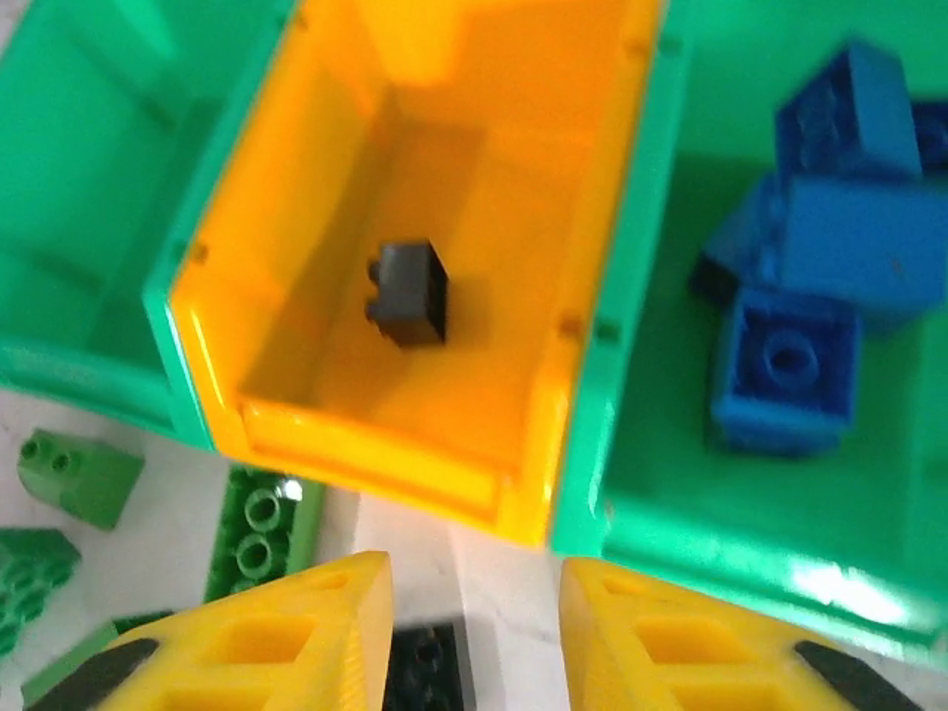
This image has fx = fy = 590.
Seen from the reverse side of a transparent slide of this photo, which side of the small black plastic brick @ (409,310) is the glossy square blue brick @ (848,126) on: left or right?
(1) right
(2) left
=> 2
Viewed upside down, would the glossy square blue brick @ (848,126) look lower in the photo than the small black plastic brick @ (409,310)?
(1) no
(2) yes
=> 2
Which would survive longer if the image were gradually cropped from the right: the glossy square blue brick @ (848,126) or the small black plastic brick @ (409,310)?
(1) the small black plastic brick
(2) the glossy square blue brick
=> 1
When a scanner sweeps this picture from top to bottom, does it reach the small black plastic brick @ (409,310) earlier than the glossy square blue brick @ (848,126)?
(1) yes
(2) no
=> 2
